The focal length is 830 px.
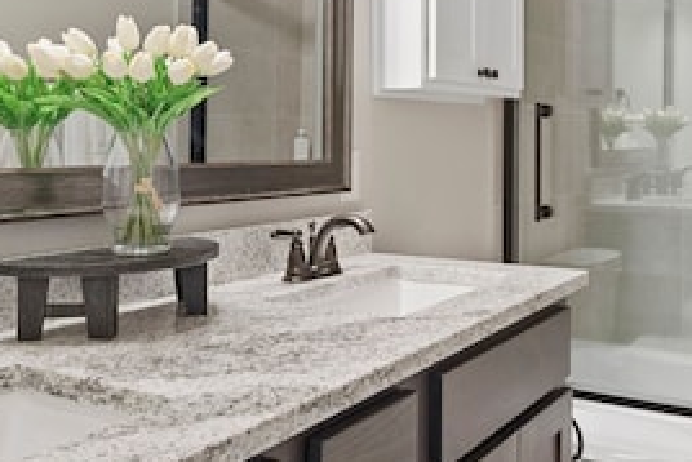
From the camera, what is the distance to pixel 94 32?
1376mm

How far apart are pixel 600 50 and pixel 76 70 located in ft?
7.17

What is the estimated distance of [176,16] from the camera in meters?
1.53

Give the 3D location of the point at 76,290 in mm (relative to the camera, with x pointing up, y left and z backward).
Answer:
(-87, 402, -1317)

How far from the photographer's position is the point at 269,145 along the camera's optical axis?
5.85ft

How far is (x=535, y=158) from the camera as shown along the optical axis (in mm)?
3003

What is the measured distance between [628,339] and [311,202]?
64.4 inches

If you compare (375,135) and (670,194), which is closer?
(375,135)

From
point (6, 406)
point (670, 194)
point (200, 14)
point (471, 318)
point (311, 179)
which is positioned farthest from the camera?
point (670, 194)

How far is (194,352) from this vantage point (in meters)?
1.09

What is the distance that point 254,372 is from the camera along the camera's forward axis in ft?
3.27

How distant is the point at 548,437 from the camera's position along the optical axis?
1.54 metres

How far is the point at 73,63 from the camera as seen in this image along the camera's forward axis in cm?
126

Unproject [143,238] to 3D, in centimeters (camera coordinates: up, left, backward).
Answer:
(-1, 30, -130)

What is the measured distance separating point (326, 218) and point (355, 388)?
101cm

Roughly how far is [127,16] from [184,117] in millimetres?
223

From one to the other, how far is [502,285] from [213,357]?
0.69 m

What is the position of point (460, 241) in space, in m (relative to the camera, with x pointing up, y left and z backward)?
(-0.03, -0.37, -2.62)

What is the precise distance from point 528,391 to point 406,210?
0.91m

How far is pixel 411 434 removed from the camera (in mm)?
1127

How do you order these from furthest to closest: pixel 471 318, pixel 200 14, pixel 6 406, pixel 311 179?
pixel 311 179
pixel 200 14
pixel 471 318
pixel 6 406

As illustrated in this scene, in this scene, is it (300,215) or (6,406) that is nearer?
(6,406)
